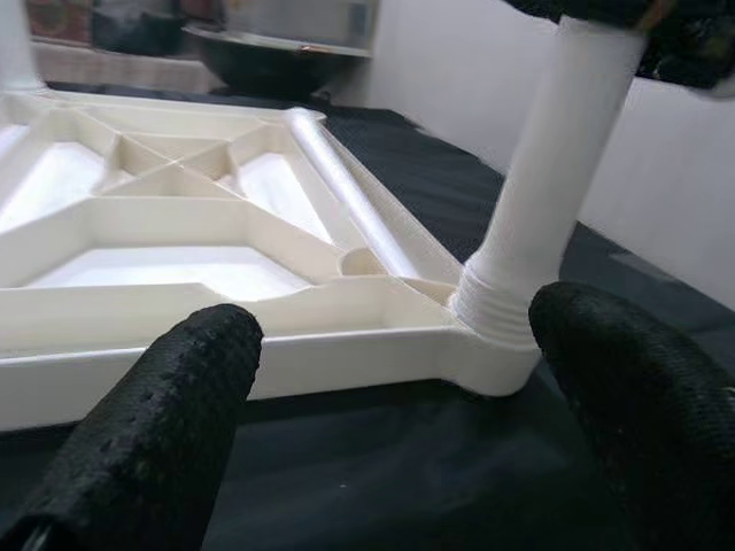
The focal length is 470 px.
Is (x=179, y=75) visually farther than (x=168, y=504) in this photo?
Yes

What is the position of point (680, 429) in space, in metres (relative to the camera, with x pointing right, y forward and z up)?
(0.042, 0.062, -0.021)

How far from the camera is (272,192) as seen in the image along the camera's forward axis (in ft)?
1.388

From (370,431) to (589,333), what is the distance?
6.42 inches

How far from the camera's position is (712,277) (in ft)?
1.490

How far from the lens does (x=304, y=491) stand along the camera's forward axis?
0.194 meters

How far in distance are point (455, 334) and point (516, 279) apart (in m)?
0.041

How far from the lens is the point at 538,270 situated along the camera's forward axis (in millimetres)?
228

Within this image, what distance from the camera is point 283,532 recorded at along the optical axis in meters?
0.178

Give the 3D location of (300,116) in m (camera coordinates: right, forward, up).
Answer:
(-0.072, 0.505, 0.168)

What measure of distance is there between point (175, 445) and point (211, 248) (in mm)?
270

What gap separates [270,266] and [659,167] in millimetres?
426

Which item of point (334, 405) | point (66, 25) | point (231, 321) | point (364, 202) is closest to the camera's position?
point (231, 321)

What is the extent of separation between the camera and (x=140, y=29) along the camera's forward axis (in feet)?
3.319

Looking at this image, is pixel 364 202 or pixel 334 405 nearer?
pixel 334 405

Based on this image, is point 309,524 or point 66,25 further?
point 66,25

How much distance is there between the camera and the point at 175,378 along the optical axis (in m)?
0.069

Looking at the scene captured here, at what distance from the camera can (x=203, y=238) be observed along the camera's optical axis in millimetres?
317

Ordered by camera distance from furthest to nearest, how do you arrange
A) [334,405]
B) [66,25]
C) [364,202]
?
[66,25]
[364,202]
[334,405]

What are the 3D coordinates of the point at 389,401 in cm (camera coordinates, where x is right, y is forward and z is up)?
(1.1, 24.3, -6.6)

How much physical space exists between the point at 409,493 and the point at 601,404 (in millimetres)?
146

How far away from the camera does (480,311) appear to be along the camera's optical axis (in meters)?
0.240

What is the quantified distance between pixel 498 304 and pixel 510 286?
1.1cm
